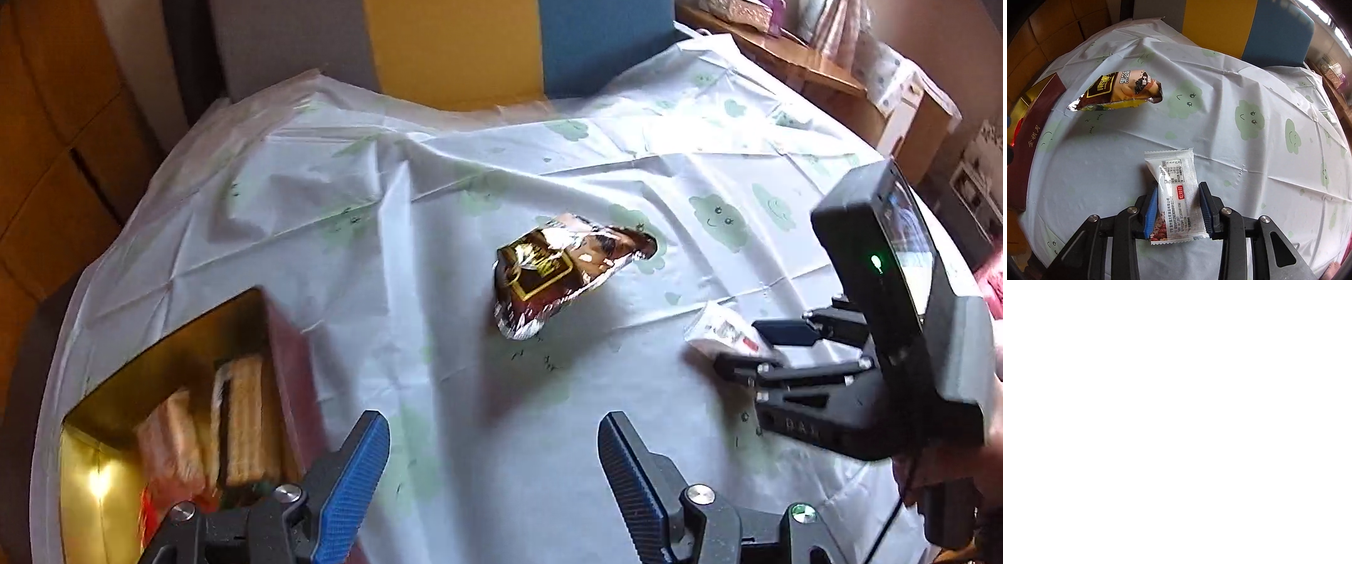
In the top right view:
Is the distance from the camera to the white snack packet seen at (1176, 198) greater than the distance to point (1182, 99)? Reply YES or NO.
NO

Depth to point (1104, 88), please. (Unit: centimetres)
The camera is 12.6cm from point (1104, 88).

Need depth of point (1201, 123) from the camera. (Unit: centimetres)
Its depth is about 15.6cm.

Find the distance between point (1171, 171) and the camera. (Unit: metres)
About 0.118m.

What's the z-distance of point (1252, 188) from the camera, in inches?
5.0in, roughly.

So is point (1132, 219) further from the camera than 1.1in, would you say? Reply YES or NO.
YES

